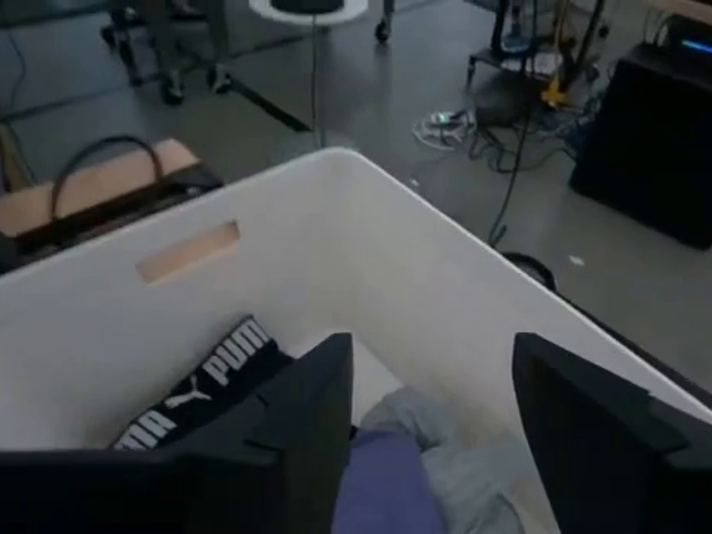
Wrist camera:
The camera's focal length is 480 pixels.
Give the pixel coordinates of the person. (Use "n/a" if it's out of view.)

n/a

Give the pixel coordinates of the plain grey garment. (Use "n/a" if it's out of view.)

[487, 482]

